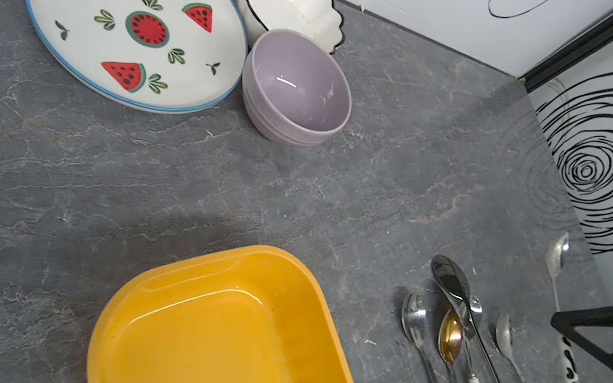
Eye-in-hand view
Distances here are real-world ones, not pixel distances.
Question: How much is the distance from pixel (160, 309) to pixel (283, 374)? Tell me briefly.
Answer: It comes to 11cm.

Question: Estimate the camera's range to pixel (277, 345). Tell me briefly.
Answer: The camera is 31cm from pixel (277, 345).

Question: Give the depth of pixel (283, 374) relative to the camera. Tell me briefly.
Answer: Estimated at 31cm.

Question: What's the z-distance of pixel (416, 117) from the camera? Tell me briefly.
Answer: Maybe 58cm.

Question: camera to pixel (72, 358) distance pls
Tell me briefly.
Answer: I'd estimate 23cm.

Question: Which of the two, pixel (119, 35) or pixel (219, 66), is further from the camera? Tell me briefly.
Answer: My answer is pixel (219, 66).

